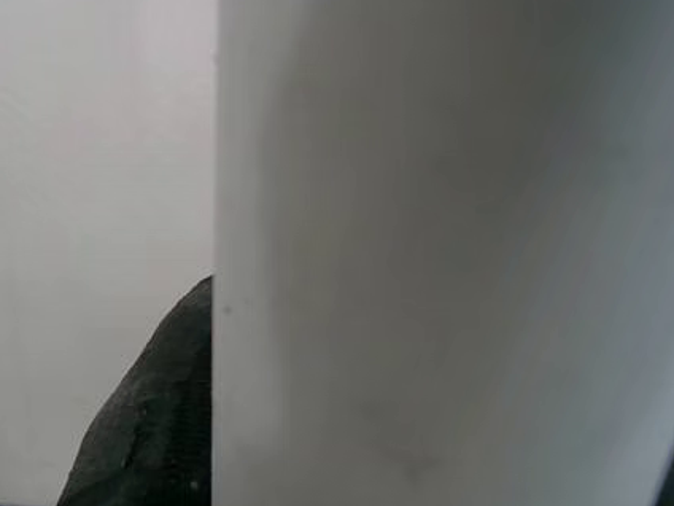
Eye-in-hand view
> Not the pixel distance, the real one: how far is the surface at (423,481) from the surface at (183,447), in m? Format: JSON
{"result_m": 0.024}
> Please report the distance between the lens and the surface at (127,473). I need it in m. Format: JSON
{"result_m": 0.061}
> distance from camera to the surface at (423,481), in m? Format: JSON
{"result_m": 0.066}
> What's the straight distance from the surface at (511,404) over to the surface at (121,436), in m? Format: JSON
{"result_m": 0.038}
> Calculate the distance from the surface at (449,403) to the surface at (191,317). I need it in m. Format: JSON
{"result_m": 0.034}
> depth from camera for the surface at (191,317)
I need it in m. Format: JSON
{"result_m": 0.080}
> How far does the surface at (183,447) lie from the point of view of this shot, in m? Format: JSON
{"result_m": 0.064}
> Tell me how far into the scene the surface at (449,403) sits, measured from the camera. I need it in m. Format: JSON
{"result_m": 0.064}
